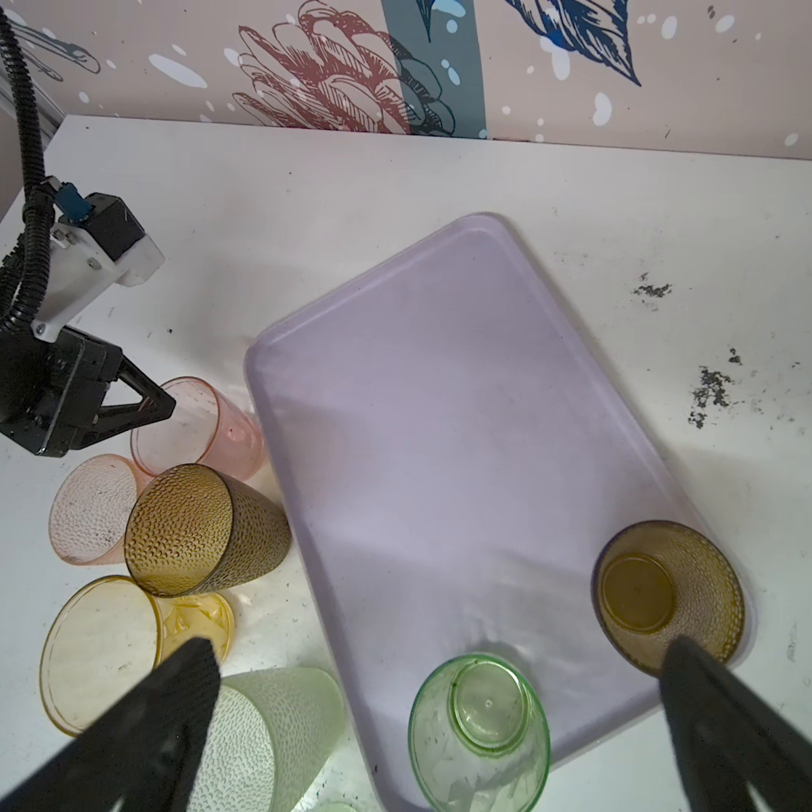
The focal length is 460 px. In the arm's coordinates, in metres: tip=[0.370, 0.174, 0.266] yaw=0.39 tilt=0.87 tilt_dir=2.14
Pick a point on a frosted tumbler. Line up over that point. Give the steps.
Frosted tumbler: at (277, 717)
Spot straight below the gripper: (511, 615)
Offset right in the image ≈ -0.117 m
Offset up in the image ≈ -0.043 m
Image right, in the arm's axes = (cos(yaw), sin(yaw)) = (cos(0.39), sin(0.39)) = (0.925, 0.380)
Image up, in the arm's axes = (-sin(yaw), cos(yaw)) = (-0.380, 0.925)
Move = offset right · image right + offset up · image up = -0.117 · (0.925, 0.380) + (-0.043) · (-0.380, 0.925) = (-0.092, -0.084) m
Target = tip + move = (0.370, 0.174) + (-0.092, -0.084) = (0.278, 0.090) m
Length of the move = √((-0.092)² + (-0.084)²) = 0.125 m
Lined up to begin with (within 0.02 m)? 0.125 ≥ 0.02, so no
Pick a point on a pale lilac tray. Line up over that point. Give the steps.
Pale lilac tray: at (466, 461)
Spot straight below the gripper: (511, 615)
Offset right in the image ≈ -0.028 m
Offset up in the image ≈ 0.105 m
Image right, in the arm's axes = (cos(yaw), sin(yaw)) = (cos(0.39), sin(0.39)) = (0.925, 0.380)
Image up, in the arm's axes = (-sin(yaw), cos(yaw)) = (-0.380, 0.925)
Move = offset right · image right + offset up · image up = -0.028 · (0.925, 0.380) + 0.105 · (-0.380, 0.925) = (-0.066, 0.086) m
Target = tip + move = (0.370, 0.174) + (-0.066, 0.086) = (0.304, 0.260) m
Length of the move = √((-0.066)² + 0.086²) = 0.108 m
Lined up to begin with (within 0.02 m)? 0.108 ≥ 0.02, so no
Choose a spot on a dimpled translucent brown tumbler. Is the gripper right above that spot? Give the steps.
Dimpled translucent brown tumbler: at (209, 536)
Spot straight below the gripper: (511, 615)
Offset right in the image ≈ -0.204 m
Offset up in the image ≈ 0.049 m
Image right, in the arm's axes = (cos(yaw), sin(yaw)) = (cos(0.39), sin(0.39)) = (0.925, 0.380)
Image up, in the arm's axes = (-sin(yaw), cos(yaw)) = (-0.380, 0.925)
Move = offset right · image right + offset up · image up = -0.204 · (0.925, 0.380) + 0.049 · (-0.380, 0.925) = (-0.207, -0.032) m
Target = tip + move = (0.370, 0.174) + (-0.207, -0.032) = (0.163, 0.142) m
Length of the move = √((-0.207)² + (-0.032)²) = 0.209 m
Lined up (within 0.02 m)? 0.209 ≥ 0.02, so no
